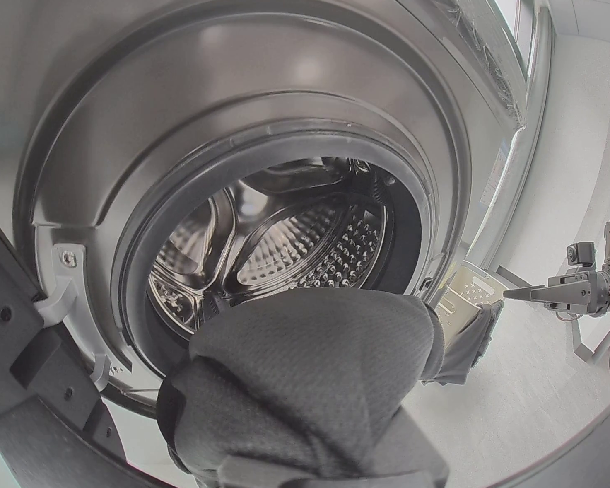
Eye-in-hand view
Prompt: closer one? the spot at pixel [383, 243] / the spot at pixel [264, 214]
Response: the spot at pixel [383, 243]

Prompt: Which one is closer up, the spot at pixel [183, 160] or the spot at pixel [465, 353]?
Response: the spot at pixel [183, 160]

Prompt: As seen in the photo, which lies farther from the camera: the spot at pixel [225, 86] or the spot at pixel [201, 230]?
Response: the spot at pixel [201, 230]

